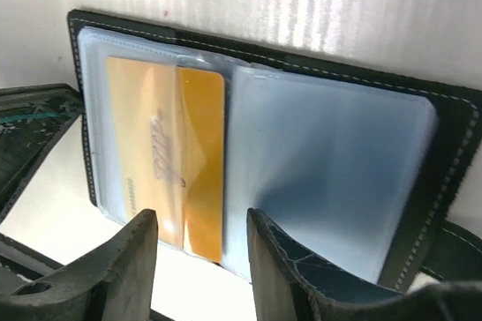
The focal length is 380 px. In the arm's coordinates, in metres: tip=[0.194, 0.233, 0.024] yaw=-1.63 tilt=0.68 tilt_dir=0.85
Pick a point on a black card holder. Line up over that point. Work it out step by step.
Black card holder: at (464, 106)
Spot straight below the gripper: (216, 202)
Error right in the image ≈ 0.074 m
Error up in the image ≈ 0.053 m
Image right, in the arm's axes = (cos(yaw), sin(yaw)) = (cos(-1.63), sin(-1.63)) = (-0.059, -0.998)
Image up, in the arm's axes = (-sin(yaw), cos(yaw)) = (0.998, -0.059)
Move = error right · image right + error up · image up = 0.074 · (-0.059, -0.998) + 0.053 · (0.998, -0.059) = (0.049, -0.077) m
Target = tip + move = (0.194, 0.233) + (0.049, -0.077) = (0.243, 0.156) m
Length of the move = √(0.049² + (-0.077)²) = 0.091 m
Lined up already (within 0.02 m)? 0.091 ≥ 0.02, so no
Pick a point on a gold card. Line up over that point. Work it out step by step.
Gold card: at (166, 97)
Spot straight below the gripper: (216, 202)
Error right in the image ≈ -0.024 m
Error up in the image ≈ 0.041 m
Image right, in the arm's axes = (cos(yaw), sin(yaw)) = (cos(-1.63), sin(-1.63)) = (-0.059, -0.998)
Image up, in the arm's axes = (-sin(yaw), cos(yaw)) = (0.998, -0.059)
Move = error right · image right + error up · image up = -0.024 · (-0.059, -0.998) + 0.041 · (0.998, -0.059) = (0.042, 0.022) m
Target = tip + move = (0.194, 0.233) + (0.042, 0.022) = (0.236, 0.255) m
Length of the move = √(0.042² + 0.022²) = 0.047 m
Lined up already (within 0.02 m)? 0.047 ≥ 0.02, so no
